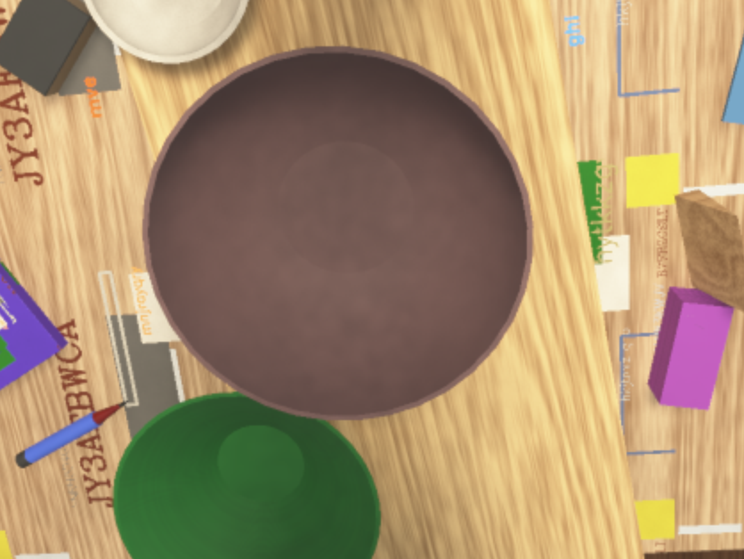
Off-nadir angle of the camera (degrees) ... 20°
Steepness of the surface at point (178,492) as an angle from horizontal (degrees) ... 47°
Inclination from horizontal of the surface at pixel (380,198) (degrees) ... 0°
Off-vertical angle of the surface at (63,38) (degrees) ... 89°
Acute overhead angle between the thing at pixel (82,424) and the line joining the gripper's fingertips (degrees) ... 33°
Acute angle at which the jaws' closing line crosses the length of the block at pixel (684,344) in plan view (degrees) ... 86°
